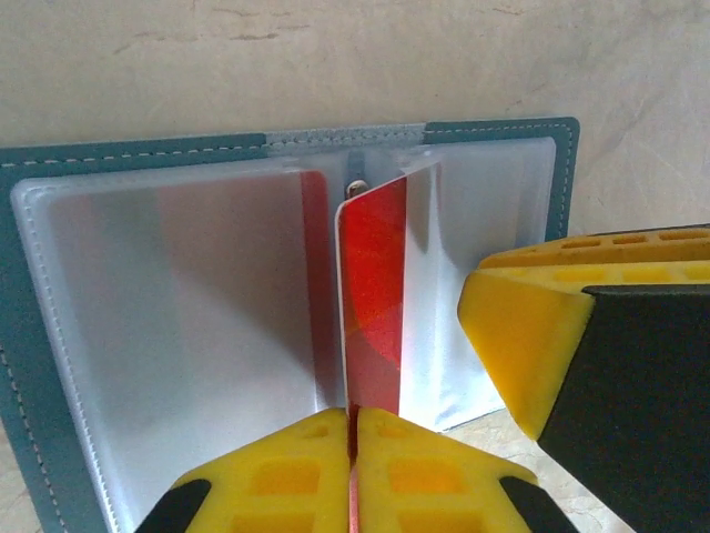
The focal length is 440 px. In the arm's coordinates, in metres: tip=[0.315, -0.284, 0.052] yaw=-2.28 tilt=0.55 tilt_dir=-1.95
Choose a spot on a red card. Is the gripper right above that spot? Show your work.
Red card: at (372, 301)
Spot straight below the gripper: (297, 373)
Gap right in the image ~ 0.014 m
Gap up in the image ~ 0.022 m
Image right, in the arm's axes = (cos(yaw), sin(yaw)) = (cos(-2.28), sin(-2.28)) = (-0.651, -0.759)
Image up, in the arm's axes = (-sin(yaw), cos(yaw)) = (0.759, -0.651)
Move = gap right * image right + gap up * image up = 0.014 * (-0.651, -0.759) + 0.022 * (0.759, -0.651) = (0.008, -0.025) m
Goal = tip + move = (0.315, -0.284) + (0.008, -0.025) = (0.323, -0.309) m
Distance to move = sqrt(0.008**2 + (-0.025)**2) = 0.026 m
Lined up (within 0.02 m)? 0.026 >= 0.02, so no
